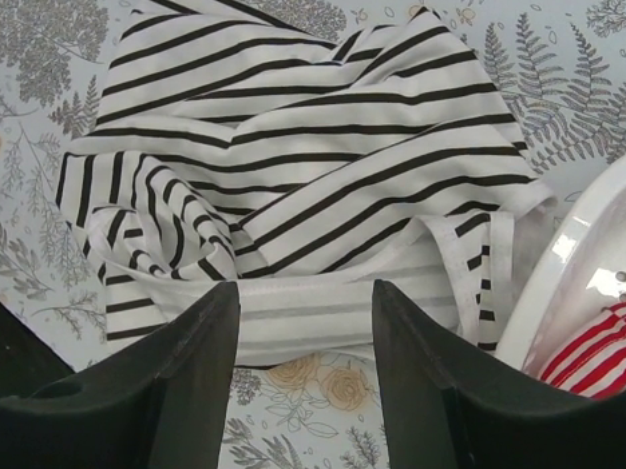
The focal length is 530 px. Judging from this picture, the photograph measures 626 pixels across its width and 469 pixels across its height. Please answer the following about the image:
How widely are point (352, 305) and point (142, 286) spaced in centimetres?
14.1

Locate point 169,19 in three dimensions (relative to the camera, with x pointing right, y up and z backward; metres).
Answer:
(-0.102, 0.153, -0.368)

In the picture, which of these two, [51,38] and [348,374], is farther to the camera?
[51,38]

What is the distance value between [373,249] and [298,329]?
0.213 ft

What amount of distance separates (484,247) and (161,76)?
25.9 cm

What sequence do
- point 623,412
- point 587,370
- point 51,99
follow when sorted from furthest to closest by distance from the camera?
point 51,99, point 587,370, point 623,412

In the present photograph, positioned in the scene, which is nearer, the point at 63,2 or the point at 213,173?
the point at 213,173

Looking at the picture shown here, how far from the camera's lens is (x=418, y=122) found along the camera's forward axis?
0.300m

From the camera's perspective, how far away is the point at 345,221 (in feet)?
1.004

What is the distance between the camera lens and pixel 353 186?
29.9 centimetres

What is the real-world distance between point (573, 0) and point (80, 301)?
39.9 centimetres

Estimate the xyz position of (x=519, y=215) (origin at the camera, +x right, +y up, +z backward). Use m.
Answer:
(0.104, 0.009, -0.263)

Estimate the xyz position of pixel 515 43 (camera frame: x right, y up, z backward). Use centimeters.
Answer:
(12.6, 11.9, -32.4)

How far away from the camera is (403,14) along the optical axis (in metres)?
0.348

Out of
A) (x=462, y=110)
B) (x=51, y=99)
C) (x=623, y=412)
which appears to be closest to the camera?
(x=623, y=412)

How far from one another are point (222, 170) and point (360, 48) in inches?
4.50

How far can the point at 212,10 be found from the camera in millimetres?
383

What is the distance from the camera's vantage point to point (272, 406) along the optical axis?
0.349 m

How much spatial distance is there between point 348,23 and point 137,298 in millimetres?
234

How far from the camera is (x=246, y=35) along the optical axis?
1.143 ft

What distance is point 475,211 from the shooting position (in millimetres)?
269

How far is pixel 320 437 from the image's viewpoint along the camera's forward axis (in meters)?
0.337
